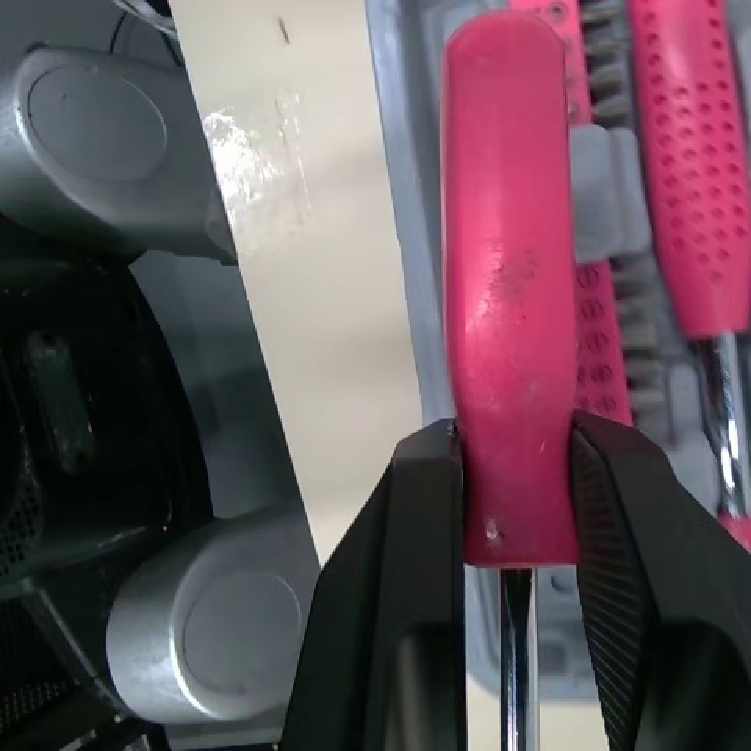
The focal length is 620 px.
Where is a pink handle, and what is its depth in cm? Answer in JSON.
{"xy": [507, 204], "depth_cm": 9.0}
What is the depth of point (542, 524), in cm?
8.7
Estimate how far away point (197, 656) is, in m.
0.258
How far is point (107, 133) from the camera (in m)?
0.285
